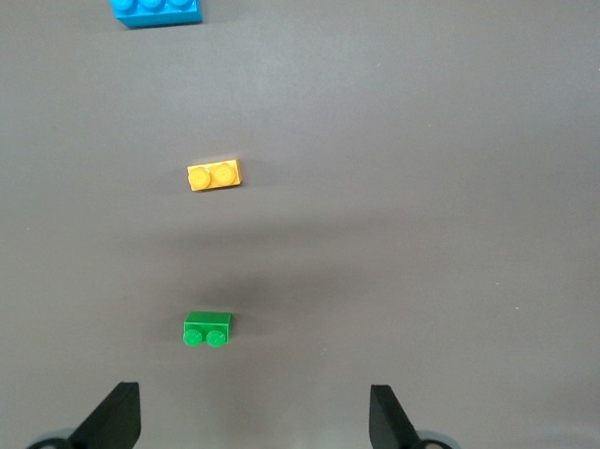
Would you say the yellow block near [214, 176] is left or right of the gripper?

left

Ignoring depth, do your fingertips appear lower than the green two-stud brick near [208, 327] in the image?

yes

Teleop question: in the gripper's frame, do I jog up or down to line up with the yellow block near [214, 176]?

up

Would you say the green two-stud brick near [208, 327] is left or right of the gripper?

left

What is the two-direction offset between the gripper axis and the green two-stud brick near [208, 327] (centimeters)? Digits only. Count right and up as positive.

(-9.1, -8.4)

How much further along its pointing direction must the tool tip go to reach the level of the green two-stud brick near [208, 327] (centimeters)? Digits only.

36.7

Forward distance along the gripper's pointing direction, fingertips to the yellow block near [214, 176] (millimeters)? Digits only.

332

